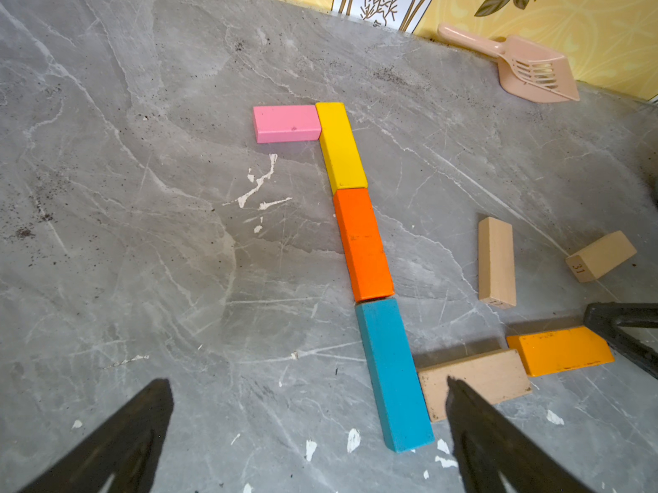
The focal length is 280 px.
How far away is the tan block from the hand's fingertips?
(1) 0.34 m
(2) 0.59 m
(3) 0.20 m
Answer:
1
